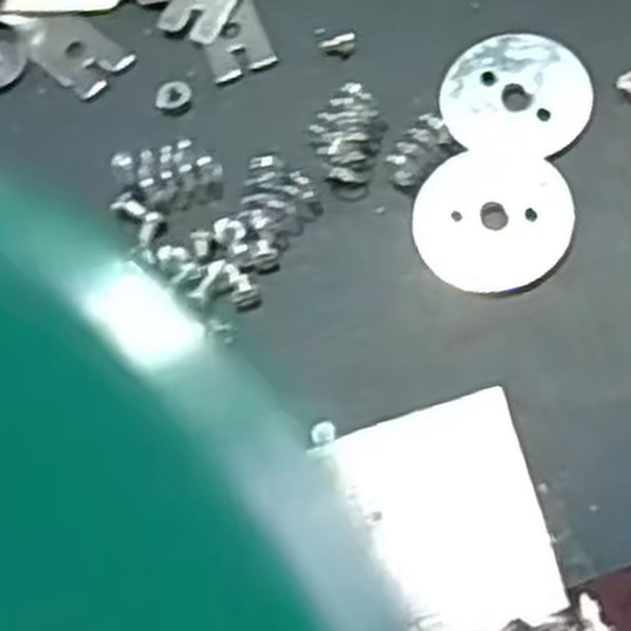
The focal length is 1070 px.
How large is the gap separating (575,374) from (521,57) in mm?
107

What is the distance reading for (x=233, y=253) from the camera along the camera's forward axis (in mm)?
337

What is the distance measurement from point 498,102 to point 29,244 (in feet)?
0.498

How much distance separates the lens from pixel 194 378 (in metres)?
0.329

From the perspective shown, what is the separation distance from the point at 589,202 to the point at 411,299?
0.062 meters

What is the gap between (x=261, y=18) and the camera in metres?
0.366

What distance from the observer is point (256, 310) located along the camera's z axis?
1.090ft

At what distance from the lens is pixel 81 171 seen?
1.167ft

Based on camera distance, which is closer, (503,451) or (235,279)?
(503,451)

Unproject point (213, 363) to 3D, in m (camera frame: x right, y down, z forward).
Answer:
(-0.029, 0.013, 0.330)

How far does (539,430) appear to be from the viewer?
0.300 metres

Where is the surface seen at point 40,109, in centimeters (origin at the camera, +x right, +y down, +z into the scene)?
(-9.0, -6.9, 37.0)

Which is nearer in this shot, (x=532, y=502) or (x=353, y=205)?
(x=532, y=502)

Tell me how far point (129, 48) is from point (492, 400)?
175 mm

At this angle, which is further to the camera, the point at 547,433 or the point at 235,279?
the point at 235,279

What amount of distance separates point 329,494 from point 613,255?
0.107m

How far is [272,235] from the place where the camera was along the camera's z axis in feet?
1.106

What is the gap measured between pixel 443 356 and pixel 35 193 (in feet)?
0.462

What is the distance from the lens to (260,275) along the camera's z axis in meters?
0.335

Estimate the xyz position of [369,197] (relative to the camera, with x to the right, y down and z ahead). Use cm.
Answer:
(1.7, -3.7, 33.8)

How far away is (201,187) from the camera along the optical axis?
1.140 ft
